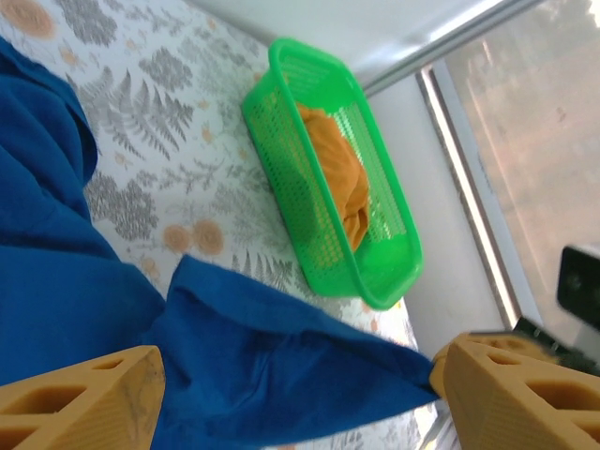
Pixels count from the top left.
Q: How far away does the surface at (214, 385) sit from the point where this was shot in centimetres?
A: 20.2 cm
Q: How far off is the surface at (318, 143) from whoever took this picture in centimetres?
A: 49.4 cm
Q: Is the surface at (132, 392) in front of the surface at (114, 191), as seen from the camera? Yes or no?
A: yes
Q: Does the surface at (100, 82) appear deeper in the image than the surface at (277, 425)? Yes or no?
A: yes
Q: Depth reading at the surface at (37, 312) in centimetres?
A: 20.3 cm
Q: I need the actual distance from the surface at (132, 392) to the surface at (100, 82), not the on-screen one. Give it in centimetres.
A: 35.7 cm
